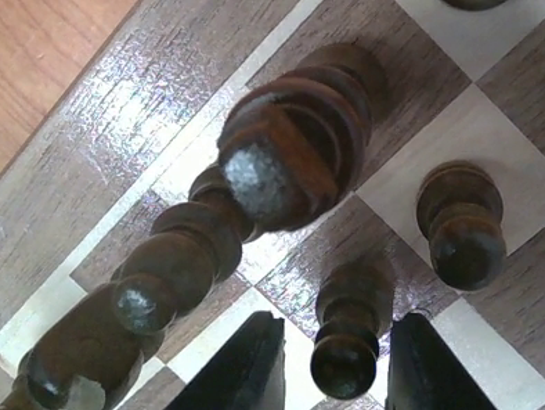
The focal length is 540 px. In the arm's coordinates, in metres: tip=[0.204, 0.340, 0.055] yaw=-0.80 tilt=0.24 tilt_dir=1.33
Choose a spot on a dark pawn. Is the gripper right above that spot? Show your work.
Dark pawn: pixel (352, 305)
Spot straight below the gripper: (341, 343)
Gap right in the image: about 0.001 m
Gap up in the image: about 0.004 m
Image right, in the arm's axes = (cos(yaw), sin(yaw)) = (cos(-0.80), sin(-0.80)) = (0.697, -0.717)
Image up, in the arm's axes = (-sin(yaw), cos(yaw)) = (0.717, 0.697)
Move = gap right * image right + gap up * image up = 0.001 * (0.697, -0.717) + 0.004 * (0.717, 0.697) = (0.004, 0.002) m
New position = tip + move = (0.204, 0.340) + (0.004, 0.002) = (0.208, 0.342) m
Distance to move = sqrt(0.004^2 + 0.002^2) = 0.004 m
Lined up (within 0.02 m)? 0.004 < 0.02, so yes
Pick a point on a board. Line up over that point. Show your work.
Board: pixel (101, 126)
Spot straight below the gripper: (341, 343)
Gap right in the image: about -0.051 m
Gap up in the image: about 0.033 m
Image right, in the arm's axes = (cos(yaw), sin(yaw)) = (cos(-0.80), sin(-0.80)) = (0.697, -0.717)
Image up, in the arm's axes = (-sin(yaw), cos(yaw)) = (0.717, 0.697)
Move = gap right * image right + gap up * image up = -0.051 * (0.697, -0.717) + 0.033 * (0.717, 0.697) = (-0.012, 0.060) m
New position = tip + move = (0.204, 0.340) + (-0.012, 0.060) = (0.192, 0.400) m
Distance to move = sqrt((-0.012)^2 + 0.060^2) = 0.061 m
Lined up to begin with (within 0.02 m)? 0.061 >= 0.02, so no
